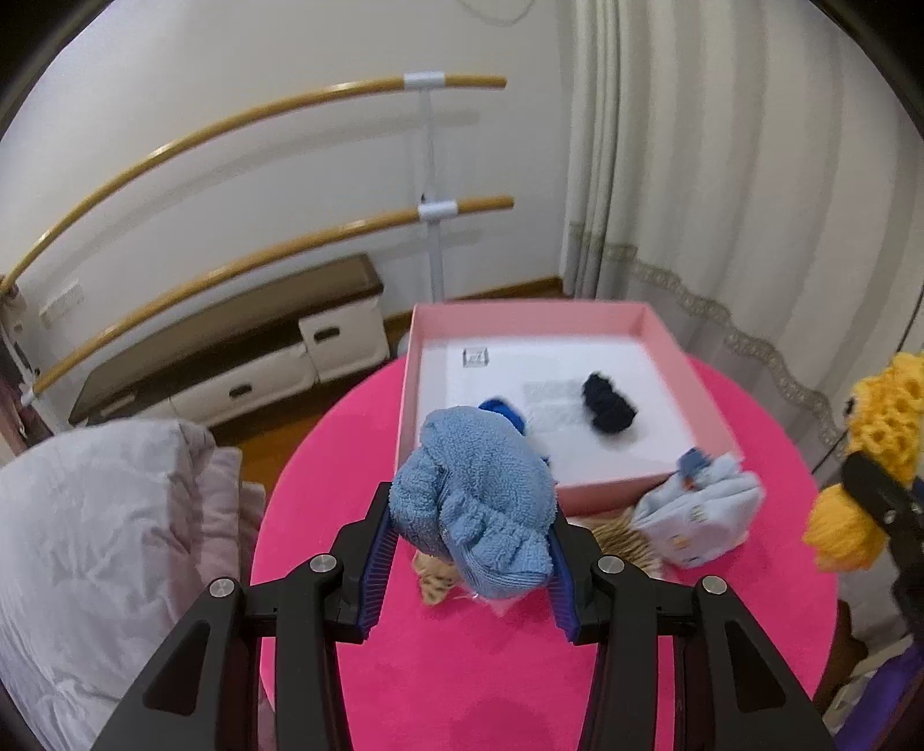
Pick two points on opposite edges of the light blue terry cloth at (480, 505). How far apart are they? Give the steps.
True size ≈ 4.3 cm
Endpoints: (441, 558), (528, 443)
Apparent size = √((528 - 441)² + (558 - 443)²) = 144 px
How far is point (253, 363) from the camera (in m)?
1.138
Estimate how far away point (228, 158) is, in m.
0.851
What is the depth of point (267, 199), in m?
1.037
